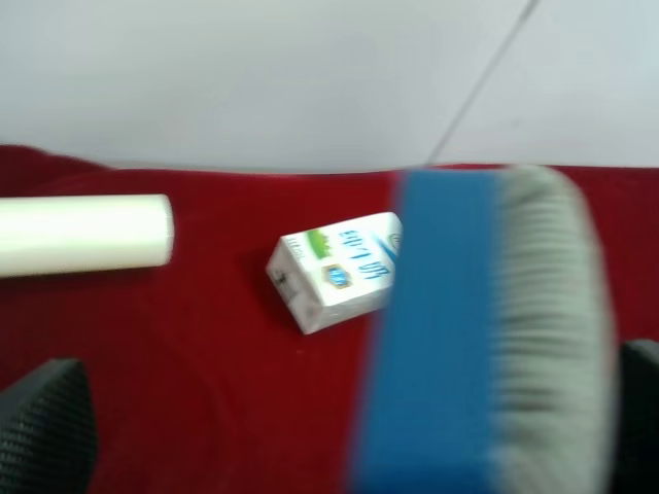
**Question:** From the camera's view, if the gripper moved a little leftward, would the space between it and the cream-white roll get larger or smaller?
**Answer:** smaller

**Question:** Turned upside down by a half turn, would the image show the cream-white roll in its left half?
**Answer:** no

